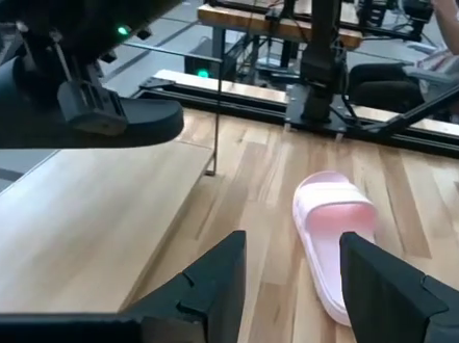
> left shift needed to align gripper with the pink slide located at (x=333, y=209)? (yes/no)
no
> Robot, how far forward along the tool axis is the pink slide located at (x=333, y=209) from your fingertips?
13.0 inches
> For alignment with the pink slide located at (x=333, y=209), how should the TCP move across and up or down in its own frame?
right: 3.1 inches, then down: 5.0 inches
